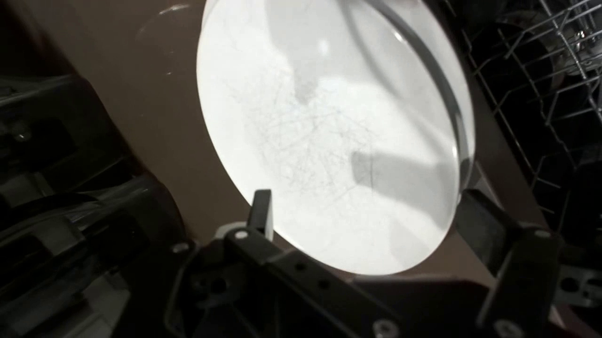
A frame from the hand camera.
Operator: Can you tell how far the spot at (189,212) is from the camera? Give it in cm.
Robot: It's roughly 52.4 centimetres from the lens.
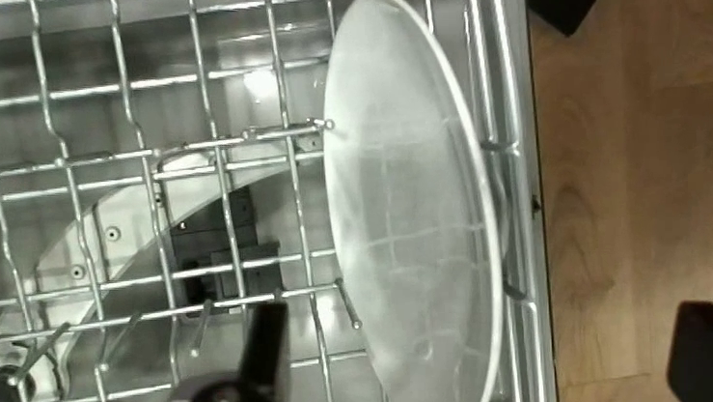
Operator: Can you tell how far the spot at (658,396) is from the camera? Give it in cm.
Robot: It's roughly 107.0 centimetres from the lens.
